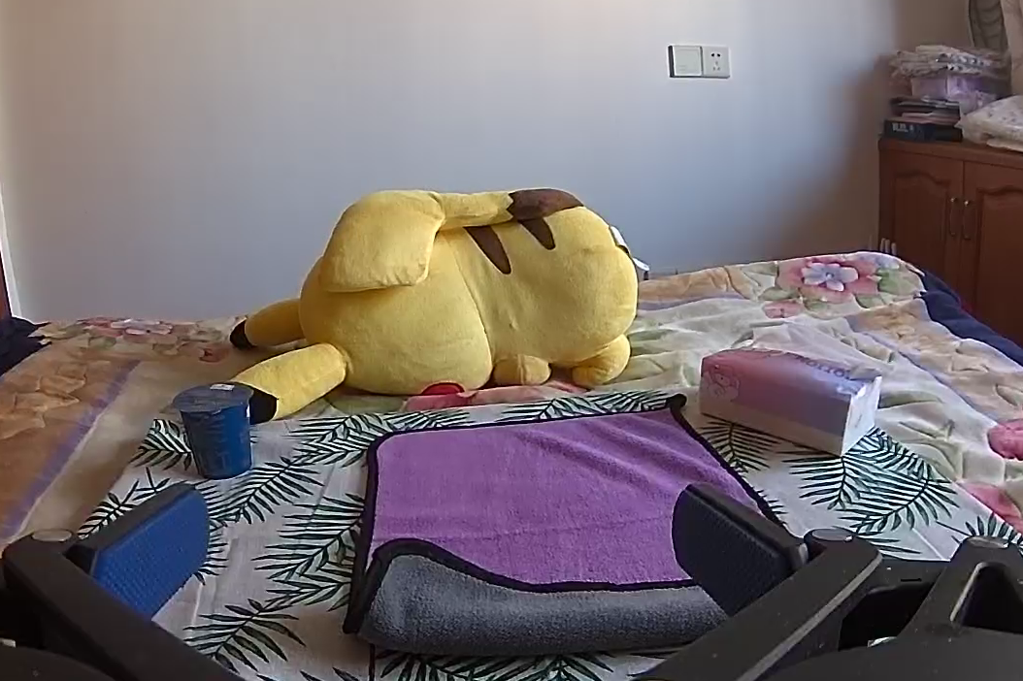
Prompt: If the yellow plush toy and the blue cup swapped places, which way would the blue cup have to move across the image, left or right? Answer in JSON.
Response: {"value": "right"}

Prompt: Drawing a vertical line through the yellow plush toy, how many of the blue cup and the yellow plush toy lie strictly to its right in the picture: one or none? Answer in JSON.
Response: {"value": "none"}

